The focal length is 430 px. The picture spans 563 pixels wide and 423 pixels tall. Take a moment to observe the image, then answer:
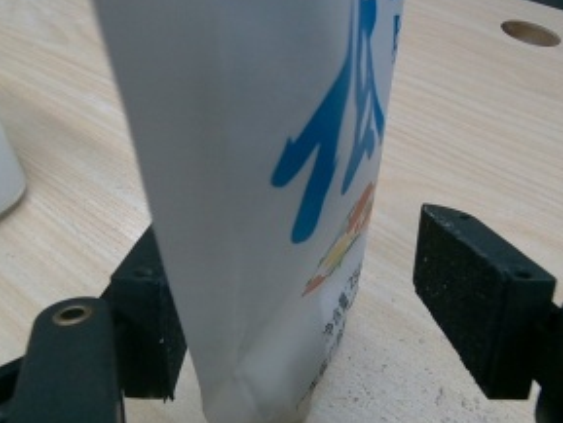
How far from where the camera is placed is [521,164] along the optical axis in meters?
0.240

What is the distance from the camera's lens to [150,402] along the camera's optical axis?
0.137 meters

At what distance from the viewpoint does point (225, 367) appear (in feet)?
0.257

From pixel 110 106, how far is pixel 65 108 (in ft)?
0.078

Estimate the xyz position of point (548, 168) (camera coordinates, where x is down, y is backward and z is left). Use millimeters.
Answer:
(-24, -240, -150)

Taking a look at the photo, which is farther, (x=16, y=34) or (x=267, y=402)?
(x=16, y=34)

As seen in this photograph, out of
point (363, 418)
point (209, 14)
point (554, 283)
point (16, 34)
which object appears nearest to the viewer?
point (209, 14)

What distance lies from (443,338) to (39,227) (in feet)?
0.559

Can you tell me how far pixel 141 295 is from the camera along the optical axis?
6.8 cm

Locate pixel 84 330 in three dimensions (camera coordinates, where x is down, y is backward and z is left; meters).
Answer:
(0.017, -0.061, 0.029)

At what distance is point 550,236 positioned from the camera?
0.204 metres

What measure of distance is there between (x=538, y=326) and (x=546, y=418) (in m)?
0.014

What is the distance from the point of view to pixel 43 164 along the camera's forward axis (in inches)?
7.97

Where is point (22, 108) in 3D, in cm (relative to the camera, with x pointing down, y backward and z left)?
(-5.7, -22.9, 14.3)

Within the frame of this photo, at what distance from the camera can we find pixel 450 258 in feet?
0.282

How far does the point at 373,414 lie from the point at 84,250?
0.127 m

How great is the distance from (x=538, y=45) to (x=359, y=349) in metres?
0.331

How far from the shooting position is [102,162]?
0.207m

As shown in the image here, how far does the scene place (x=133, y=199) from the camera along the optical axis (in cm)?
19.3

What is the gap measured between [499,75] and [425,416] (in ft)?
0.861

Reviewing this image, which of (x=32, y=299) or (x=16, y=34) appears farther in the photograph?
(x=16, y=34)

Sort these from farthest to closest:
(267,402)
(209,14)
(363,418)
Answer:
(363,418) → (267,402) → (209,14)

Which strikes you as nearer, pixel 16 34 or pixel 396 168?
pixel 396 168
